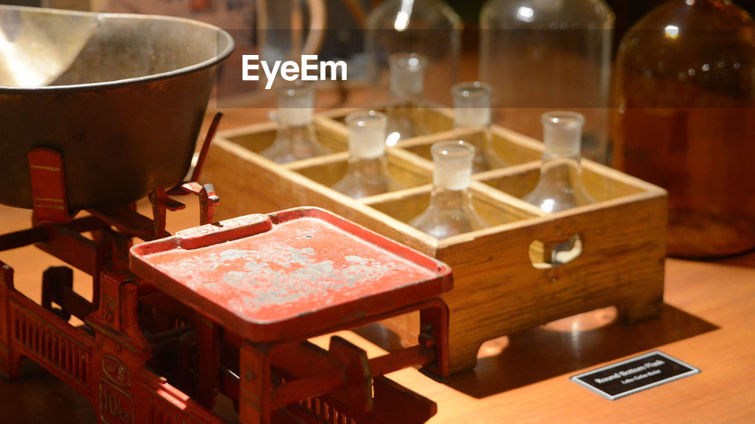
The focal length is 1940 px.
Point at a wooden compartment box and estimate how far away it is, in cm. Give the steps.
Position in the image: (482, 259)
Edge pixels: (209, 157), (661, 275)
Apparent size = sqrt((661 - 209)**2 + (275 - 157)**2) = 467 px
Real size ~ 34.7 cm
Distance = focal length * real size / apparent size = 1940 * 34.7 / 467 = 144.1 cm
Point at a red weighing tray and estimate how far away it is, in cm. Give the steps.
Position in the image: (289, 274)
Edge pixels: (132, 267), (449, 280)
Apparent size = sqrt((449 - 132)**2 + (280 - 267)**2) = 317 px
Real size ~ 19.5 cm
Distance = focal length * real size / apparent size = 1940 * 19.5 / 317 = 119.3 cm
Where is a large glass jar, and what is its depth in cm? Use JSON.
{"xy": [699, 108], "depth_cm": 156.8}
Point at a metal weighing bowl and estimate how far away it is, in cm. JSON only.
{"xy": [70, 97], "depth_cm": 126.1}
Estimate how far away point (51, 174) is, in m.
1.28
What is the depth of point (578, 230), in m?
1.42
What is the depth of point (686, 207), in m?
1.60
